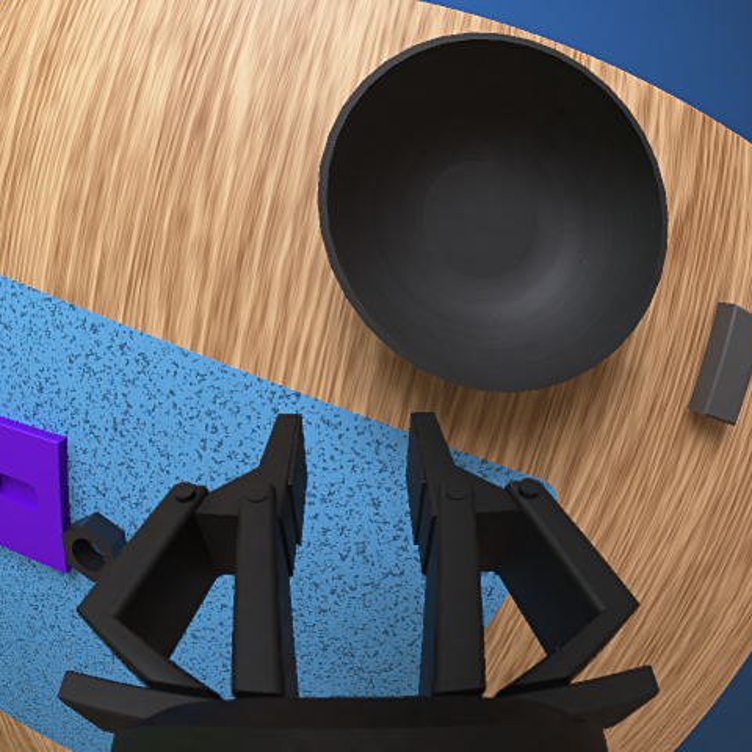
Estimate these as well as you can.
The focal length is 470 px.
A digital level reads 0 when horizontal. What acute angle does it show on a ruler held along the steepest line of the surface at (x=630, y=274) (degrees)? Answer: Roughly 70°
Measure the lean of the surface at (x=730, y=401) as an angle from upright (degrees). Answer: Roughly 90°
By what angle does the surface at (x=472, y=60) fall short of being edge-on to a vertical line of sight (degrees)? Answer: Roughly 19°
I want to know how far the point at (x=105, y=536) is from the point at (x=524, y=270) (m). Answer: Roughly 0.238 metres
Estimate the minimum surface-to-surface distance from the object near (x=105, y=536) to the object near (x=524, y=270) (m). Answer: Roughly 0.171 metres
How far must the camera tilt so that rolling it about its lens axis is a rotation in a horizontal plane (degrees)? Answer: Roughly 12°
